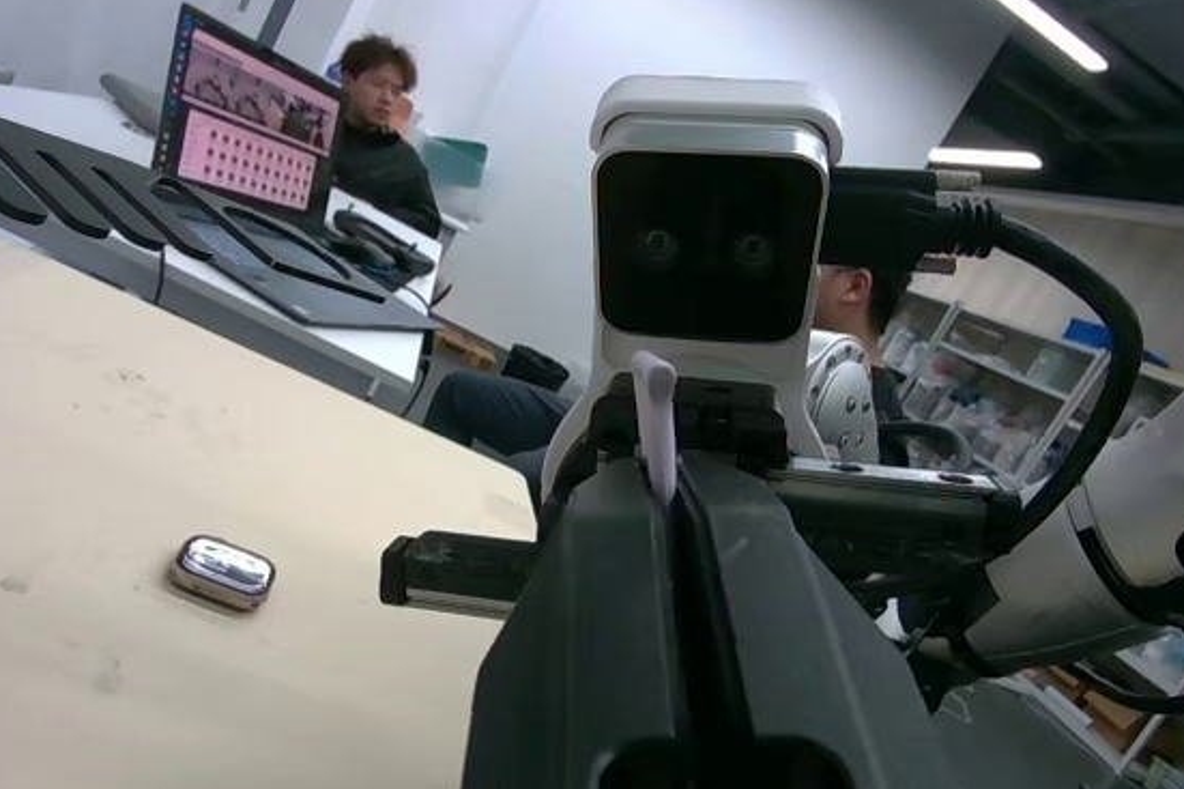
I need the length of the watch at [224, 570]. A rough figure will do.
0.04 meters
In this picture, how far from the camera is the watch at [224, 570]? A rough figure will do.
0.36 meters
